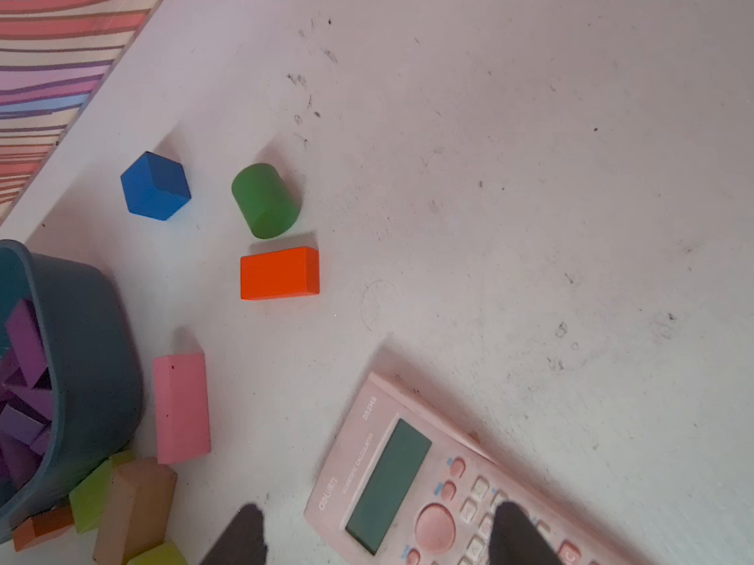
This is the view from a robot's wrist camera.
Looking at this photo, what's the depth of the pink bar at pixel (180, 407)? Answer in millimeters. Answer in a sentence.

The z-distance from the camera to the pink bar at pixel (180, 407) is 280 millimeters.

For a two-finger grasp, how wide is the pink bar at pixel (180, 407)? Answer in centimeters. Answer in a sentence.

Measured across, the pink bar at pixel (180, 407) comes to 3.2 centimeters.

